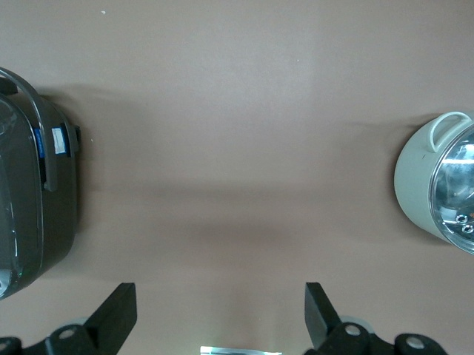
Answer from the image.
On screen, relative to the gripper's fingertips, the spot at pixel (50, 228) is higher.
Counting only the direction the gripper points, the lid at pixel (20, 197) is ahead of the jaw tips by 258 mm.
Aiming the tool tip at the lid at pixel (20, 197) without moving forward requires 314 mm left and 14 mm up.
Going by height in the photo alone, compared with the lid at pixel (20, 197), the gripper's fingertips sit lower.
